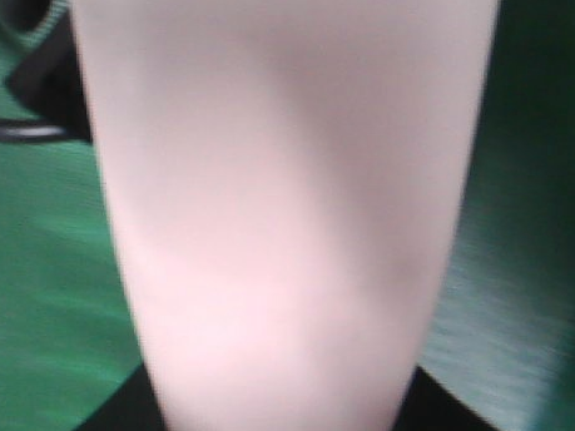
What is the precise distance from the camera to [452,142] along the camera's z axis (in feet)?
0.24

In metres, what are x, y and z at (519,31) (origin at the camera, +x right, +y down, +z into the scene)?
(0.046, -0.037, 0.125)

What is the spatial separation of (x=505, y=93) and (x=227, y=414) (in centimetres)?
8.7

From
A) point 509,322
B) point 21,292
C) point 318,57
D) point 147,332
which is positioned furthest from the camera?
point 21,292

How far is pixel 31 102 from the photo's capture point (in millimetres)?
118

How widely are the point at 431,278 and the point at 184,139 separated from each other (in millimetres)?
36

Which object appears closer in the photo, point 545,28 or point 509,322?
point 545,28

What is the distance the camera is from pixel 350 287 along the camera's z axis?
75mm

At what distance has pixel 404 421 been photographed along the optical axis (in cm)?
7.8

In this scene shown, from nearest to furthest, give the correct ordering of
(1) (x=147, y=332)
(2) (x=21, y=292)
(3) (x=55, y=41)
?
(1) (x=147, y=332)
(3) (x=55, y=41)
(2) (x=21, y=292)

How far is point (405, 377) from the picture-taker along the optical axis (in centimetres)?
8.8

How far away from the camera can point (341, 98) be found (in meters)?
0.07

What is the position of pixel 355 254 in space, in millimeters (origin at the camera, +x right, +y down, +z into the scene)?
(8, 5, 73)

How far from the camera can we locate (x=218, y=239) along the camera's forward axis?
7.2 cm

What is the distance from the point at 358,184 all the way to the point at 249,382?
2.8cm

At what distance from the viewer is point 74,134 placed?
12.8cm

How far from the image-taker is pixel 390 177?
72mm

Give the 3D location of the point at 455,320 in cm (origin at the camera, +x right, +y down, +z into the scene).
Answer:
(4.2, 2.6, 15.6)

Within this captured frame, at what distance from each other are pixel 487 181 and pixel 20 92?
0.326 feet

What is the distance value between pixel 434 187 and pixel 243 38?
0.03m

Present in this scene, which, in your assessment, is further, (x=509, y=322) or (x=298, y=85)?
(x=509, y=322)

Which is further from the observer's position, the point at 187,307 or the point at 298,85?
the point at 187,307

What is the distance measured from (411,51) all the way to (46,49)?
0.251 feet
